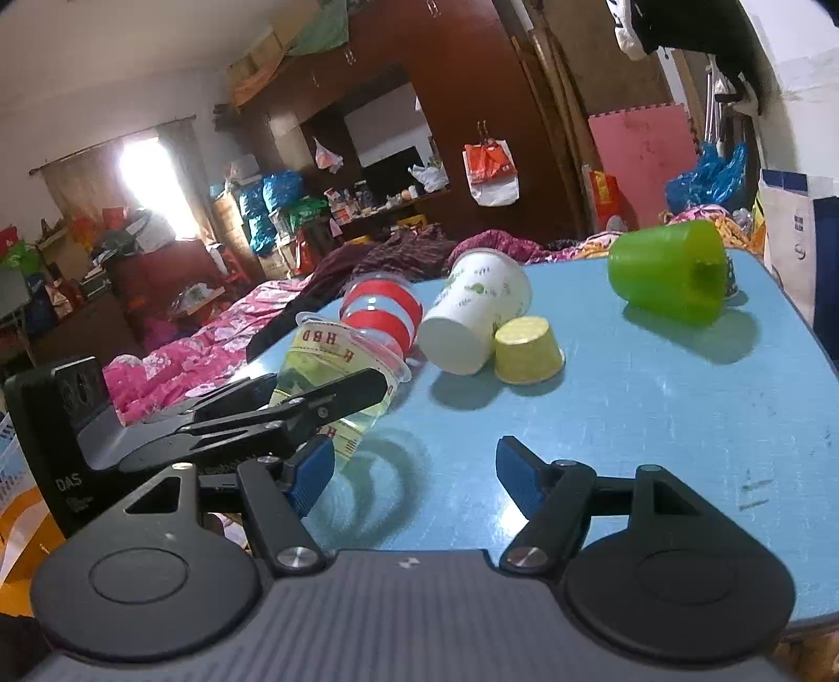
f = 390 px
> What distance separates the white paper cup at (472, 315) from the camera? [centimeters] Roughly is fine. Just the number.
25
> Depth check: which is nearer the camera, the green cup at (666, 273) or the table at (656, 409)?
table
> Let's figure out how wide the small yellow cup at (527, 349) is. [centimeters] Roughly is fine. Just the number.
4
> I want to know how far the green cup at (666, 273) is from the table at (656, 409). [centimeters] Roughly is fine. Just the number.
10
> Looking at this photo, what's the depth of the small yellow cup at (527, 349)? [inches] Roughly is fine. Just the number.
9
